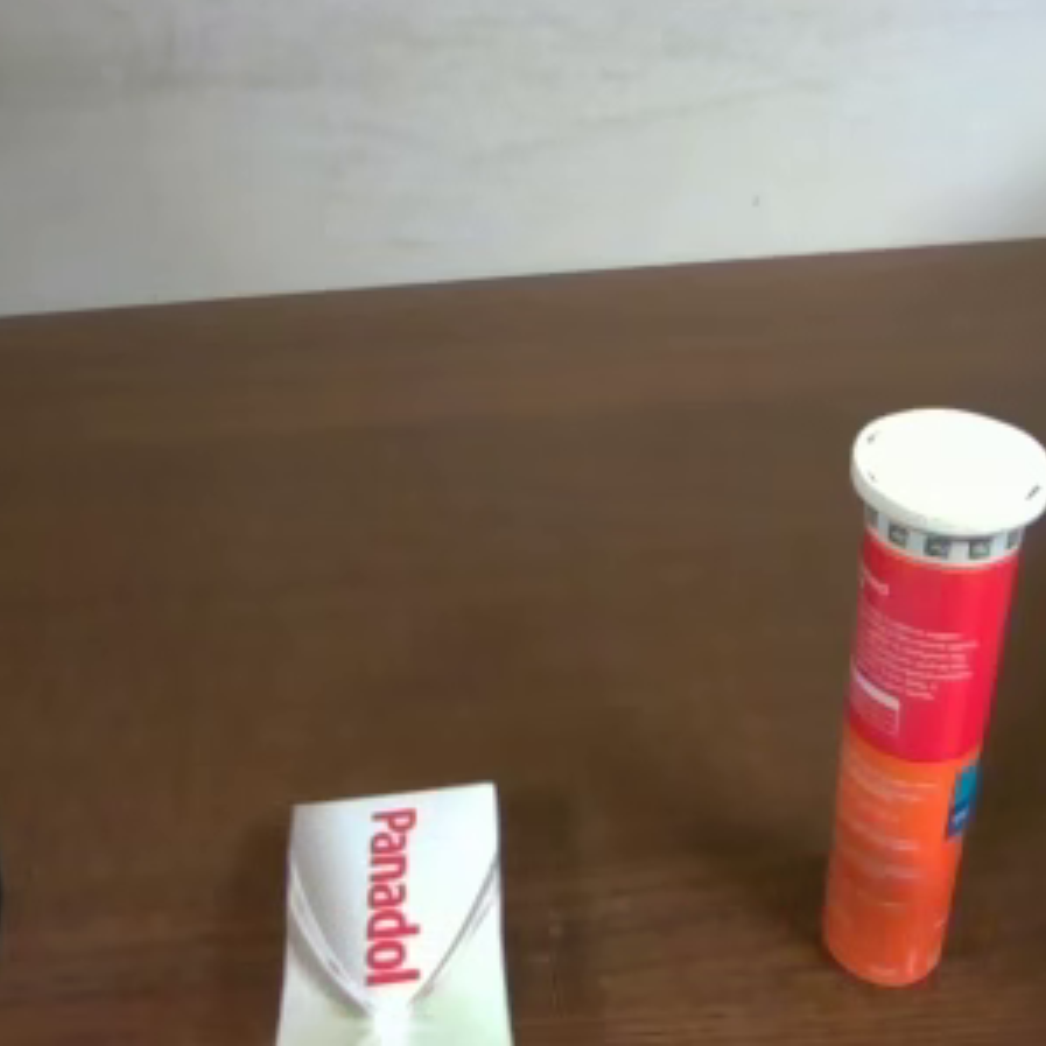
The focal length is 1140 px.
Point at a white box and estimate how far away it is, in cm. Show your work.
Position in the image: (397, 855)
Opposite edges: (288, 914), (498, 914)
Size in the image = 498 - 288 = 210 px
Physical size ≈ 4.7 cm
Depth = focal length · physical size / size in the image = 1140 · 4.7 / 210 = 25.5 cm
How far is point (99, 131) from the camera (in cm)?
57.4
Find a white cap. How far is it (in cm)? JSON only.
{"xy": [949, 470], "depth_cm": 20.0}
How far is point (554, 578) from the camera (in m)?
0.397
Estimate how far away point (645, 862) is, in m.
0.293
